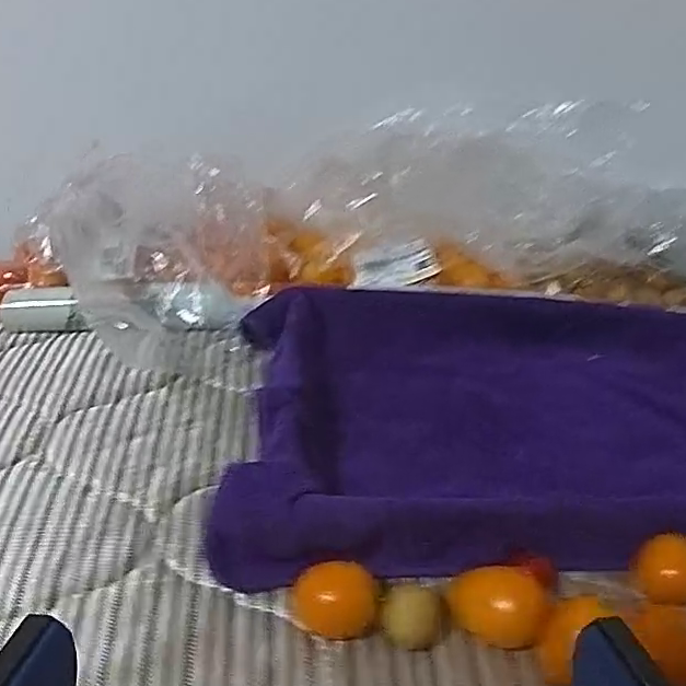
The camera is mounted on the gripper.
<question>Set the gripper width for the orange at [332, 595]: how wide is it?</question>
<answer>The orange at [332, 595]: about 1.3 inches.</answer>
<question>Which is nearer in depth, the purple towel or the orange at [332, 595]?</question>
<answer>The orange, it seems.</answer>
